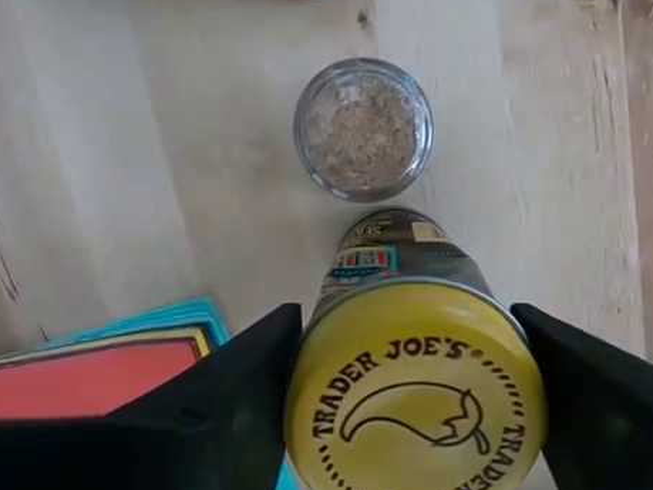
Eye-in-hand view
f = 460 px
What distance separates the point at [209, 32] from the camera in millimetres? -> 177 millimeters.
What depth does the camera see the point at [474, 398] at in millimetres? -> 77 millimeters.
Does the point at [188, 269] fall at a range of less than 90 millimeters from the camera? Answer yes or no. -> No.
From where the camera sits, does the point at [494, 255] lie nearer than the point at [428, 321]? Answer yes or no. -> No.
